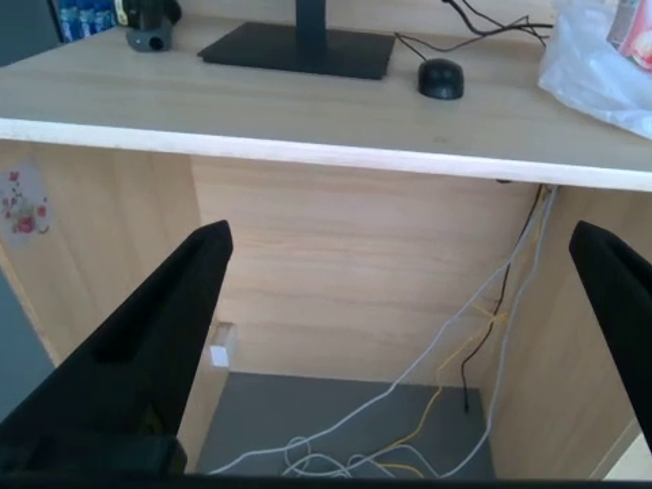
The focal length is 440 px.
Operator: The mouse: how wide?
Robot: 5 cm
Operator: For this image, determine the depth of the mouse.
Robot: Its depth is about 46 cm.
